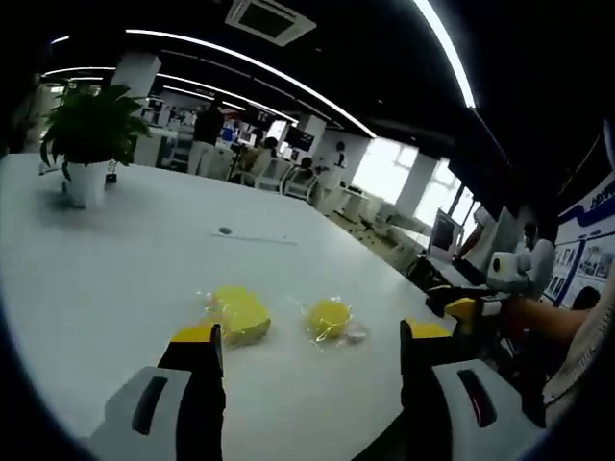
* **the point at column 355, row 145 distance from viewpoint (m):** 5.84
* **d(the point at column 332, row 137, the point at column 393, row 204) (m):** 3.21
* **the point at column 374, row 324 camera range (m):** 0.44
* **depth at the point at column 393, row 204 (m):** 4.97
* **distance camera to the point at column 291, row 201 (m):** 1.26
